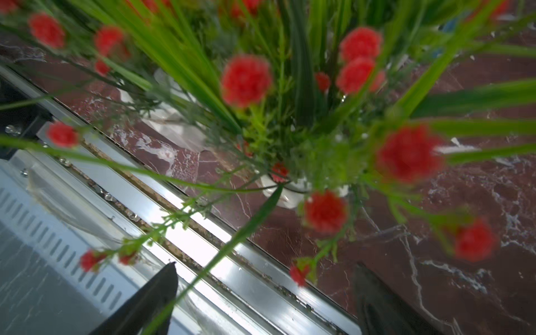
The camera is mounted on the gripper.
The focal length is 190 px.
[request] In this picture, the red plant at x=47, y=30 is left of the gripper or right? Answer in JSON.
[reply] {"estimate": "left"}
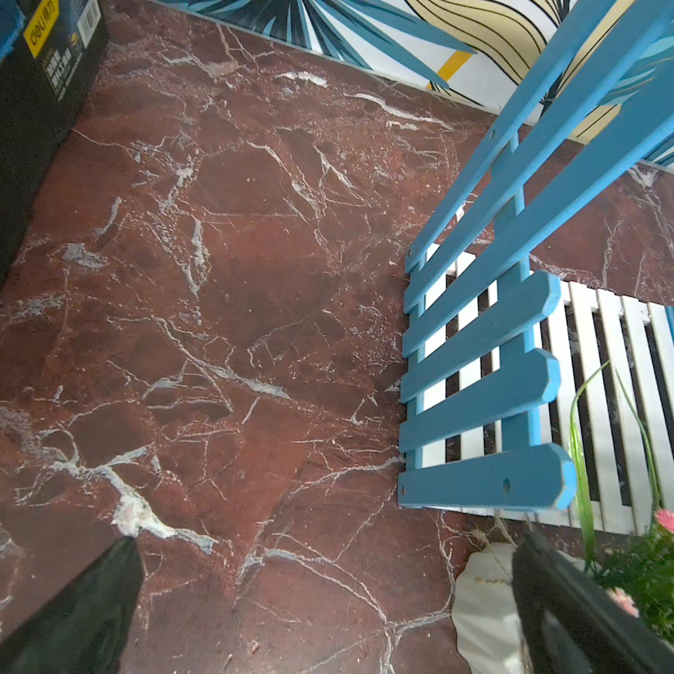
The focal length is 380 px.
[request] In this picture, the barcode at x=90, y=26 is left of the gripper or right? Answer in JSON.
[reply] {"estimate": "left"}
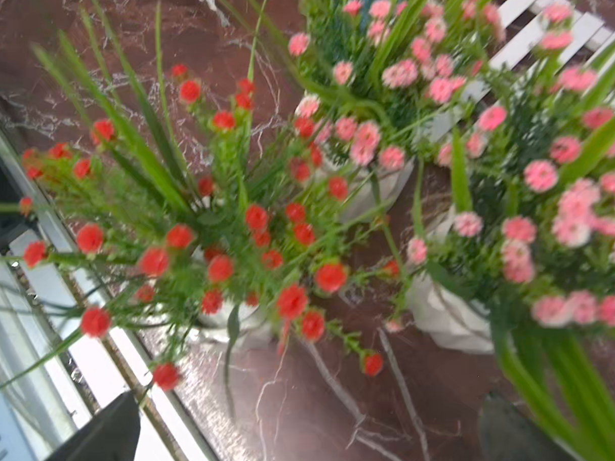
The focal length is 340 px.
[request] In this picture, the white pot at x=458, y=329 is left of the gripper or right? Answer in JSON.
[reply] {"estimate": "right"}
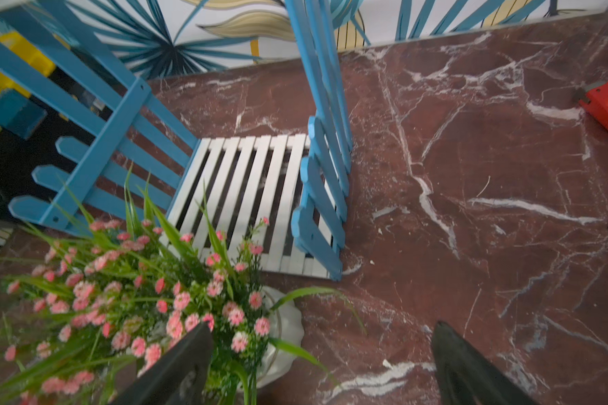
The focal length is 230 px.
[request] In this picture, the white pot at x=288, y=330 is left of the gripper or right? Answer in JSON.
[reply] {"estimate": "left"}
